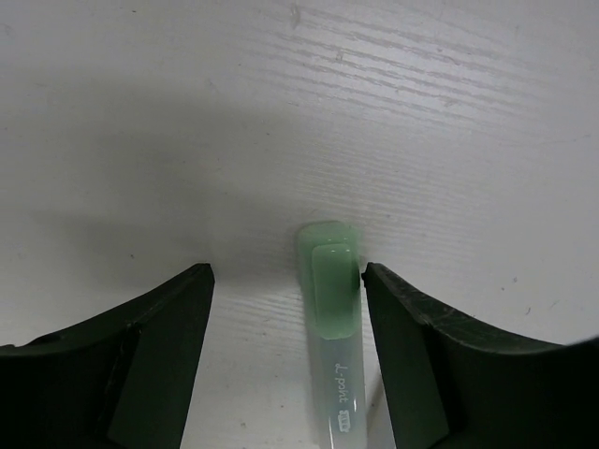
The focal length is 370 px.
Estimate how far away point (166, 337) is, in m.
0.094
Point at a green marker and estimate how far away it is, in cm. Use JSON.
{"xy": [328, 245], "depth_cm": 14.1}
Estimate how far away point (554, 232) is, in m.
0.157
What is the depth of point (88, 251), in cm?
14.3
